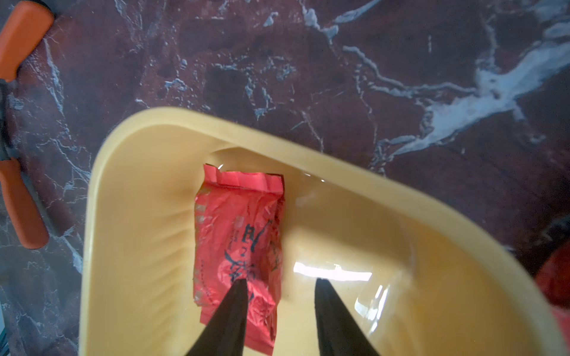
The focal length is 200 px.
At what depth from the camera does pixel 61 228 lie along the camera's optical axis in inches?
8.89

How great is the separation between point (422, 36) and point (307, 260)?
0.126 metres

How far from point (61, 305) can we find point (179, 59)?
0.321m

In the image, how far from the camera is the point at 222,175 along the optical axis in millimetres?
119

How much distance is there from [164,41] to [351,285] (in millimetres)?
198

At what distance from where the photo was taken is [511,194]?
9.2cm

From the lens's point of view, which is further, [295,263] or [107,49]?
[107,49]

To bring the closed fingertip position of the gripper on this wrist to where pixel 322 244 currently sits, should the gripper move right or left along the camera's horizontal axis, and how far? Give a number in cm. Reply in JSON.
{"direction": "right", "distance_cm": 2.5}

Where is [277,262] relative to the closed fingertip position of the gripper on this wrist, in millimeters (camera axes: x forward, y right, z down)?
(16, -2, -5)

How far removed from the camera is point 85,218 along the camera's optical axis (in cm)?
20.7

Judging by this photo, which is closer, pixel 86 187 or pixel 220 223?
pixel 220 223

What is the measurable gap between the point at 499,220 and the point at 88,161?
30.8cm

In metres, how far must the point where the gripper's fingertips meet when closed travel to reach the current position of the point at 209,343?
0.042

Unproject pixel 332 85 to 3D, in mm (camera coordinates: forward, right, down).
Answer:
(111, 29, -47)

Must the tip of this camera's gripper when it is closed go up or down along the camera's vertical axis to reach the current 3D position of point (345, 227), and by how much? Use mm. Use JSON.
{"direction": "up", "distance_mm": 23}

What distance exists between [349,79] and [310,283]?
11.5 cm

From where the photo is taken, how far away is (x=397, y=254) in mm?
107

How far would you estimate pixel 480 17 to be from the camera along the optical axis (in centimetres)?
8.8

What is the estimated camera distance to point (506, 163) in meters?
0.091

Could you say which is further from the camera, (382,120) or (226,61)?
(226,61)

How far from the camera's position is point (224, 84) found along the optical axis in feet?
0.438

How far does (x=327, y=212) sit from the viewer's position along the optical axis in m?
0.117

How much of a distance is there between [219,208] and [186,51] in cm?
10.6

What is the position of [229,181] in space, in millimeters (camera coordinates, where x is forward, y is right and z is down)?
(118, -30, 3)

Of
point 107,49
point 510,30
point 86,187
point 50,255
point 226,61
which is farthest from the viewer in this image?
point 50,255

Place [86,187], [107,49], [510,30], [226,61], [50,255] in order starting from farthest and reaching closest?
[50,255] → [86,187] → [107,49] → [226,61] → [510,30]

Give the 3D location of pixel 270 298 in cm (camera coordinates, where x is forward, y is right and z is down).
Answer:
(10.7, -0.5, 6.1)
